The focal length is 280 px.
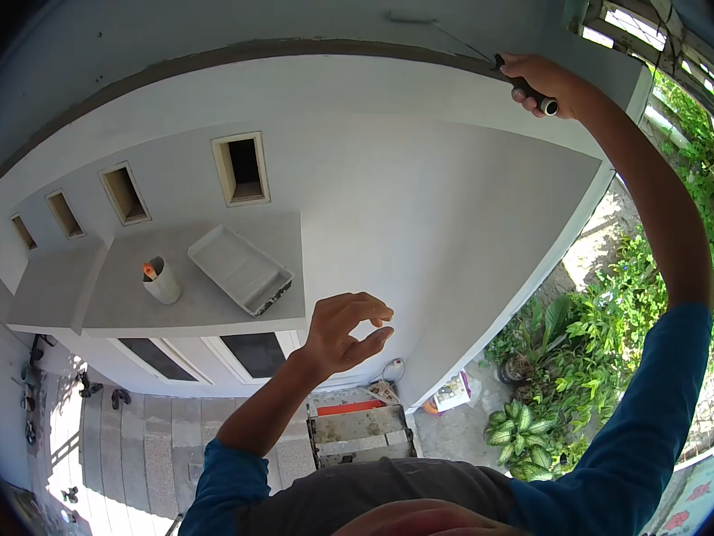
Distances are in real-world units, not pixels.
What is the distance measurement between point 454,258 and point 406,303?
0.47 metres

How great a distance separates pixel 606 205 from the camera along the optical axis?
1591 mm

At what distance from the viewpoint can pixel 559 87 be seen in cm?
20.2

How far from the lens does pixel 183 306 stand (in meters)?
0.64

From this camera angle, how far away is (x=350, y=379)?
265.0cm

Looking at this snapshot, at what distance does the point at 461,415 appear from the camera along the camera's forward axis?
7.999 ft

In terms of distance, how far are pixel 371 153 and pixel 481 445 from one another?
2978mm

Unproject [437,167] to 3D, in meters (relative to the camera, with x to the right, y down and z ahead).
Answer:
(0.231, -0.290, 0.732)

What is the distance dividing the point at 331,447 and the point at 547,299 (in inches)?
109.90

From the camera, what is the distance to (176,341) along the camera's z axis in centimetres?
146.5

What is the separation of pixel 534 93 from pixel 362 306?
0.33 metres

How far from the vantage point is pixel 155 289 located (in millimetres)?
565

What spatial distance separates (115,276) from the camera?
69.1 centimetres

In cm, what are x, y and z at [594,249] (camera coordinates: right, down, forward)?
(218.3, -16.4, 182.4)

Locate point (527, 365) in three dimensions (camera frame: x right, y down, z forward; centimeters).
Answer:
(184.0, 106.8, 242.1)

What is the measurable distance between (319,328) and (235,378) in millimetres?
2166

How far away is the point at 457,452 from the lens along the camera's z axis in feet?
7.09
